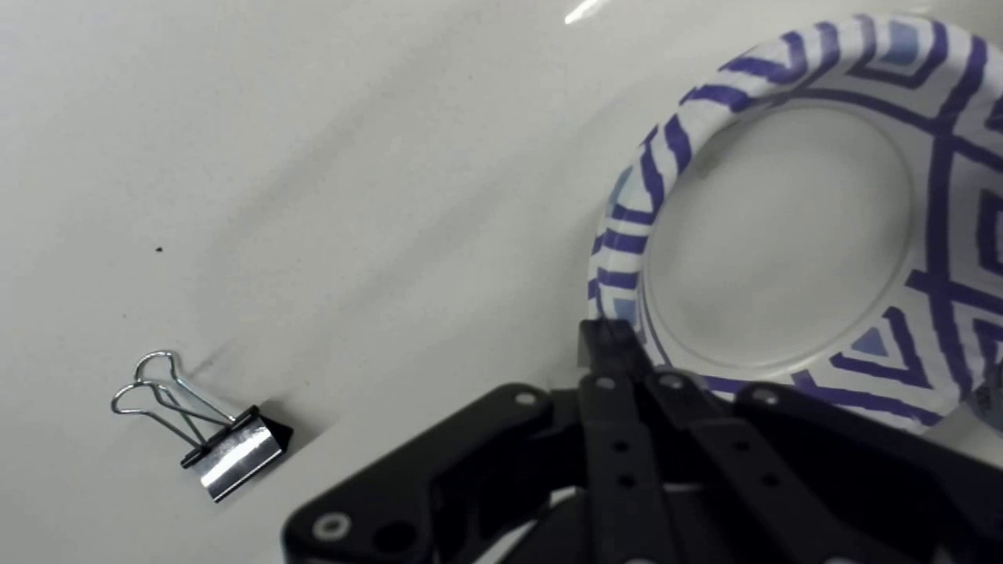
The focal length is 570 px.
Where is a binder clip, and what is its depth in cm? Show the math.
Pixel: (228, 457)
Edges: (138, 363), (259, 470)
Apparent size = sqrt((259 - 138)^2 + (470 - 363)^2) = 162 px
Actual size: about 5.6 cm
Depth = focal length * actual size / apparent size = 570 * 5.6 / 162 = 19.7 cm
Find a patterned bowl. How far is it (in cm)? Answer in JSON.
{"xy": [795, 265], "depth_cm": 22.1}
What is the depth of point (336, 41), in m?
0.17
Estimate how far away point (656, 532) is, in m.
0.08
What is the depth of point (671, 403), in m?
0.12
